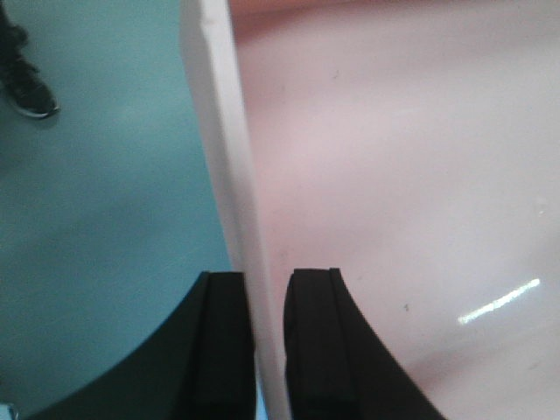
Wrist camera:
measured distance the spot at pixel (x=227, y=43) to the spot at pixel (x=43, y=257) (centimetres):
123
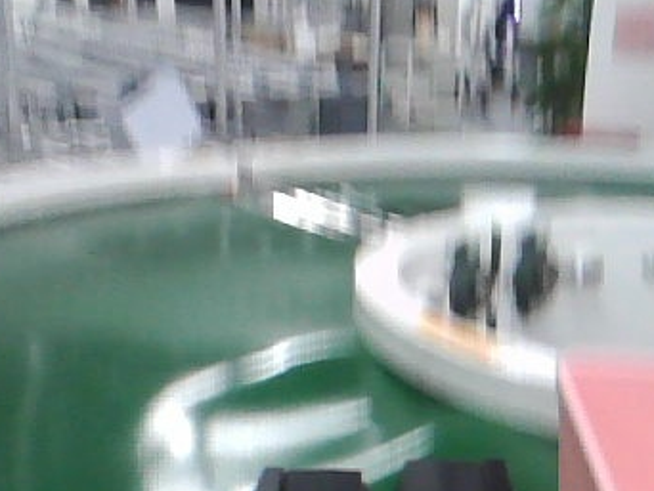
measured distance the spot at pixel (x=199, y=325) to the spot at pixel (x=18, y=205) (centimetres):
49
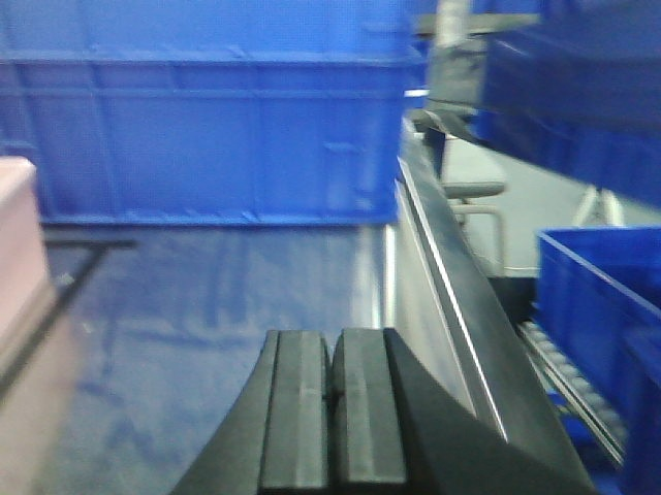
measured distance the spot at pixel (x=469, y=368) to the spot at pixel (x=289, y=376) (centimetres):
24
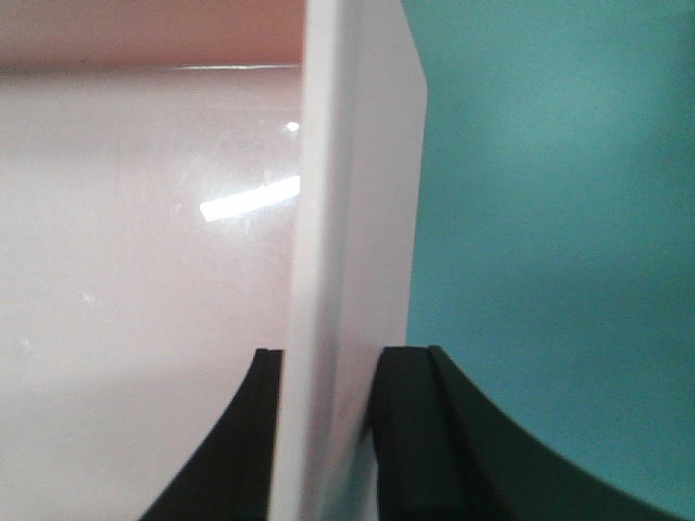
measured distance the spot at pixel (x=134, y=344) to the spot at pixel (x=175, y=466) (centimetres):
5
